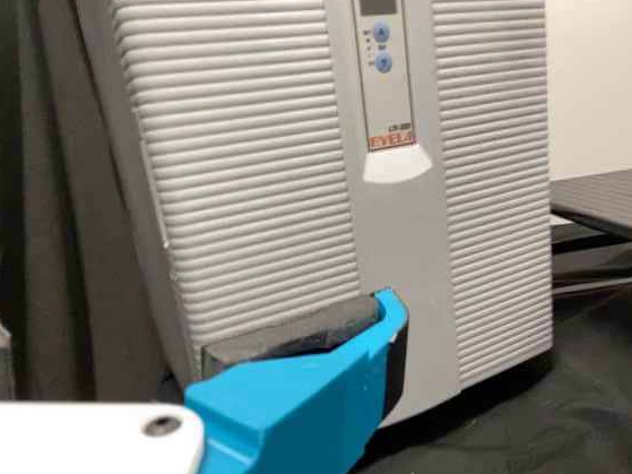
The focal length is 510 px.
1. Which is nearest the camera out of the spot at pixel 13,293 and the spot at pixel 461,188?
spot at pixel 461,188
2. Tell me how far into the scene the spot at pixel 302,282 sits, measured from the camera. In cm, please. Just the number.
32.7
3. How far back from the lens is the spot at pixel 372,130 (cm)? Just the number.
33.0
